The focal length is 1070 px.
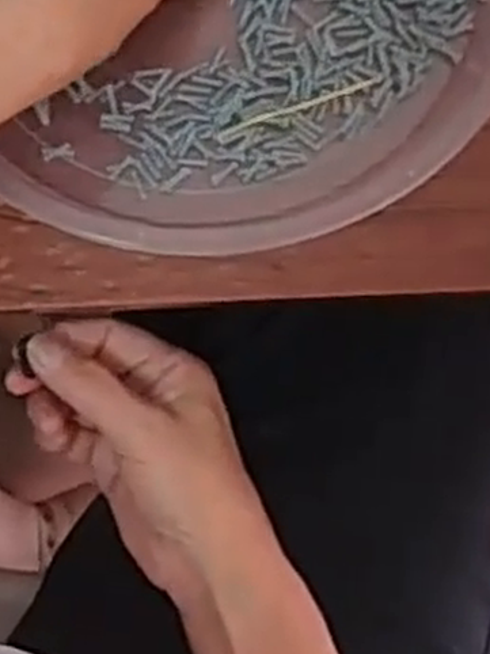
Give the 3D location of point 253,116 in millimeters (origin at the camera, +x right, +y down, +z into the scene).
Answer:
(3, -75, 379)

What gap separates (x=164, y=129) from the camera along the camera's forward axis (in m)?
0.377

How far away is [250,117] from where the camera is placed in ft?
1.242

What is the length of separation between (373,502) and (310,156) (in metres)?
0.164

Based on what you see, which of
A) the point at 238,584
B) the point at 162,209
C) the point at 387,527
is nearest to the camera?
the point at 162,209

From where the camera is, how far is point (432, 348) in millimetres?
468

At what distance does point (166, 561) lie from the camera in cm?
43.5

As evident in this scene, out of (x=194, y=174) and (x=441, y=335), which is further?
(x=441, y=335)

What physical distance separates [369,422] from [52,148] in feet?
0.613

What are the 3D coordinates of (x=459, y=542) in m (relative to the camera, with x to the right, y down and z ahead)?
(0.090, 0.091, 0.475)

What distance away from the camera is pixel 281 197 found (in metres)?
0.376

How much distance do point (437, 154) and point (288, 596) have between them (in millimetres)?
185

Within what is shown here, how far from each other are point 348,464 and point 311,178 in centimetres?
14.6

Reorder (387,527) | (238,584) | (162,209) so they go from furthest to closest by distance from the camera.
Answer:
1. (387,527)
2. (238,584)
3. (162,209)

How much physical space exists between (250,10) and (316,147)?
5.6cm

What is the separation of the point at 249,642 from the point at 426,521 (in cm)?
9.9

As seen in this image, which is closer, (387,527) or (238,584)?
(238,584)

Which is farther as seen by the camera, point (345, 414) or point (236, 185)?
point (345, 414)

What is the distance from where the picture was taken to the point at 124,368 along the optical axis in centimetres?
44.9

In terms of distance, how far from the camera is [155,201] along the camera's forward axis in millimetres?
374

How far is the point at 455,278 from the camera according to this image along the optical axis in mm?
389

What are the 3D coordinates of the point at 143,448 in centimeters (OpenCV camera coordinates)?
(-4.0, 4.8, 42.2)

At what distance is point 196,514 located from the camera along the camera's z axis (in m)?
0.420
